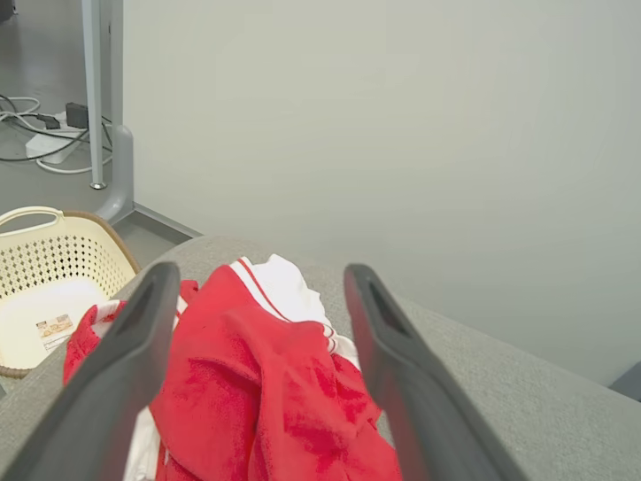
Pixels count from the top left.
Is the spot at pixel (366, 112) nearer than 30 inches to the camera or not? yes
What's the length of the vector from the spot at pixel (466, 227) to the spot at pixel (550, 52)? Answer in inches. 9.7 inches
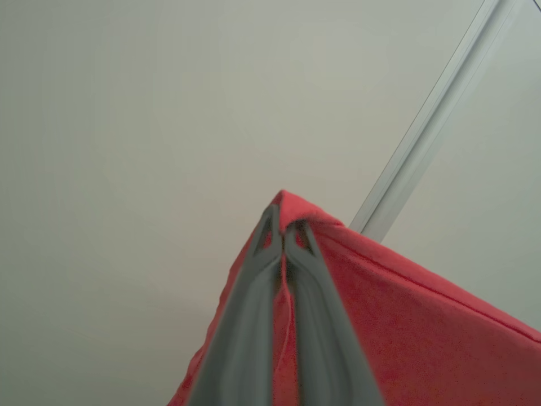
Is the pale wall at (71, 141) nearer than 8 inches to the camera or not? no
What's the length of the vector from the spot at pixel (515, 166) to the pale wall at (71, 141)? Answer in inches. 28.5 inches
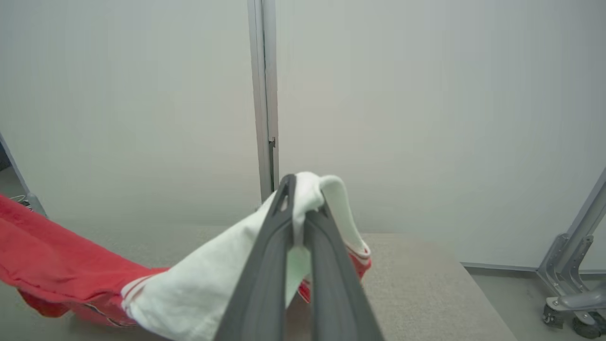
Is the spot at pixel (82, 222) nearer than 9 inches to the camera or not? no
What's the length of the vector from the spot at pixel (519, 208) to the spot at pixel (440, 112)? Answer in inches. 16.7 inches
